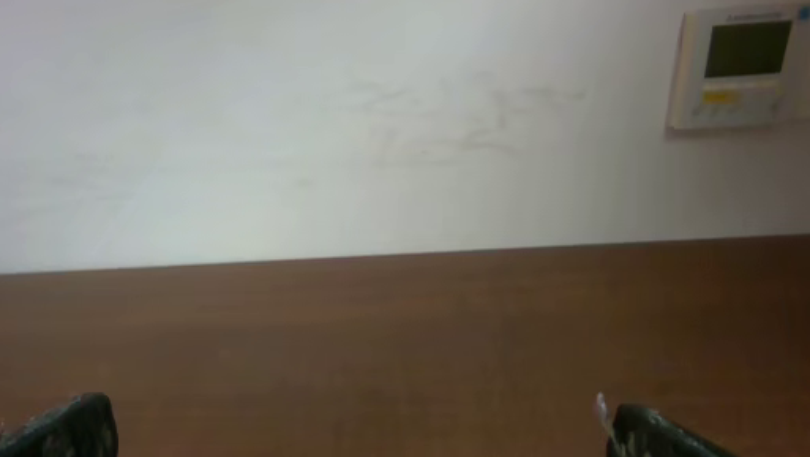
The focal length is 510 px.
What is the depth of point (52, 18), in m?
0.56
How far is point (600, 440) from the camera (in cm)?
34.7
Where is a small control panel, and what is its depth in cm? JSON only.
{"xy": [760, 64], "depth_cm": 54.3}
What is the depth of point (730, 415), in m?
0.36
